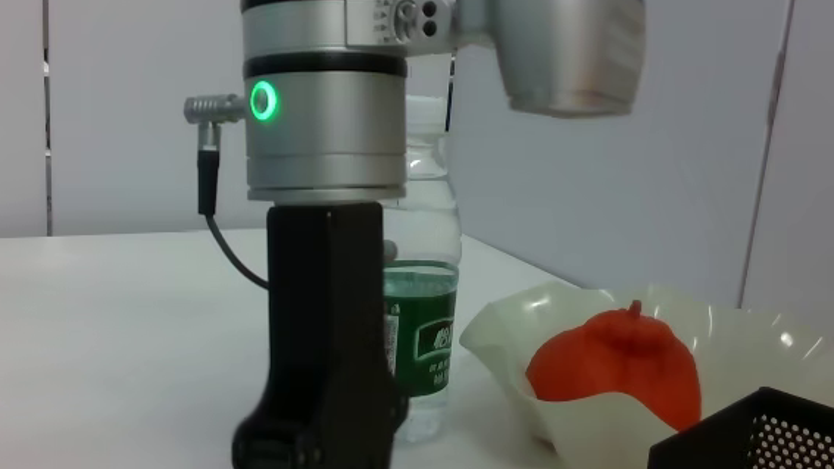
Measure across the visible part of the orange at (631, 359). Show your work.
True size ≈ 7.7 cm
Endpoints: (547, 341), (697, 374)
Size in pixels = √((697 − 547)² + (374 − 341)²) = 154 px
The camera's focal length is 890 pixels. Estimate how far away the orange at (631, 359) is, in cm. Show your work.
Depth = focal length × true size / size in pixels = 890 × 7.7 / 154 = 44.5 cm
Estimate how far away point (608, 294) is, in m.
0.558
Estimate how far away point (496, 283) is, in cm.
77.3
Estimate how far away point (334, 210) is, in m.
0.271
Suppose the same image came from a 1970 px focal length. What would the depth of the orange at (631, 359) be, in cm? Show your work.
Depth = focal length × true size / size in pixels = 1970 × 7.7 / 154 = 98.5 cm
